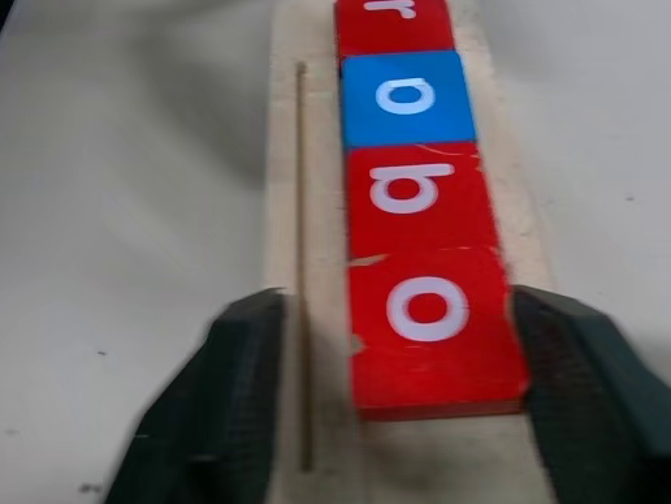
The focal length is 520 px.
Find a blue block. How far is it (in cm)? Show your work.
Pixel: (428, 110)
Edge pixels: (342, 104), (467, 93)
Apparent size = √((467 − 342)² + (104 − 93)²) = 125 px
Real size ≈ 3.1 cm
Distance from the camera = focal length × real size ÷ apparent size = 520 × 3.1 ÷ 125 = 12.9 cm
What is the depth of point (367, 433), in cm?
9.7
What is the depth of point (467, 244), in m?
0.107
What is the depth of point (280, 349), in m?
0.101
